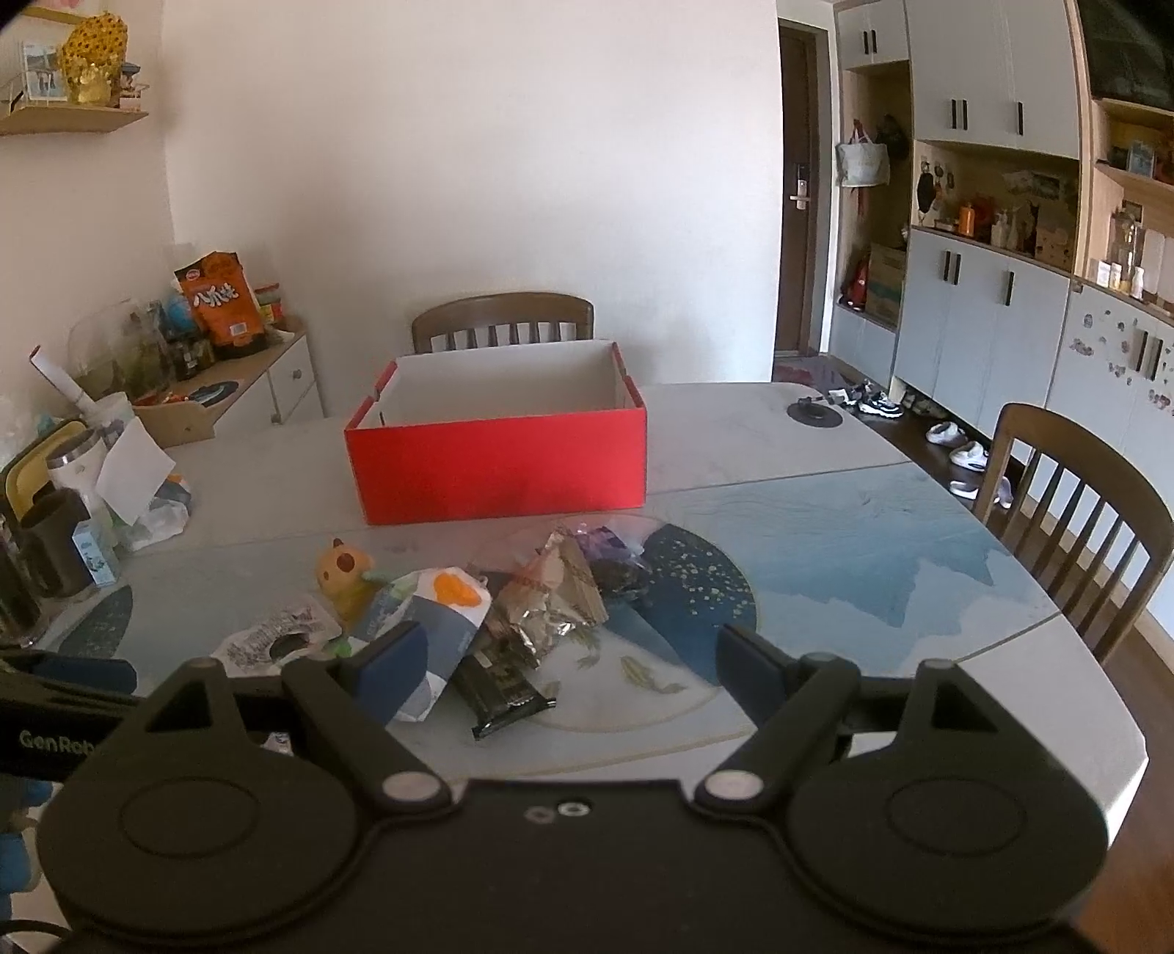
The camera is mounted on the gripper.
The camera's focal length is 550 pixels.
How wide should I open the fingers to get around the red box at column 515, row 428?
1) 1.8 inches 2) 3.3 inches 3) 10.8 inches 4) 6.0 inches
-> 3
